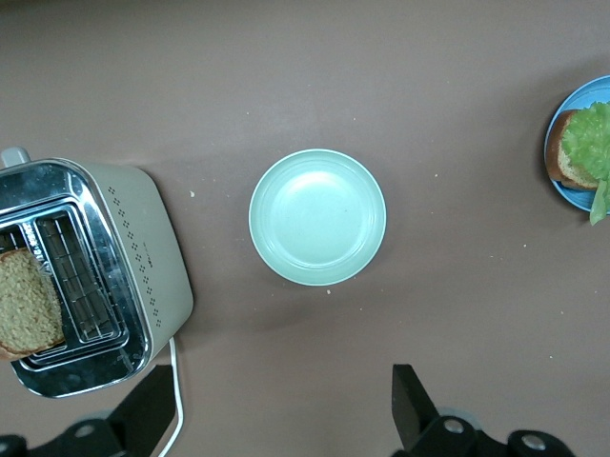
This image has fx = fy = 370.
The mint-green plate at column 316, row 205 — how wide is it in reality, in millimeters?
198 millimeters
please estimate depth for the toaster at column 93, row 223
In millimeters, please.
373 millimeters
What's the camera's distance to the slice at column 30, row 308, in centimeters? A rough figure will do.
38 centimeters
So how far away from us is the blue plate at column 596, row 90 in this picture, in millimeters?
531 millimeters
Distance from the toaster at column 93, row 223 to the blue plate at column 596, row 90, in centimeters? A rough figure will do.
68 centimeters
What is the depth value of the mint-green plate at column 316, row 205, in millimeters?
550 millimeters
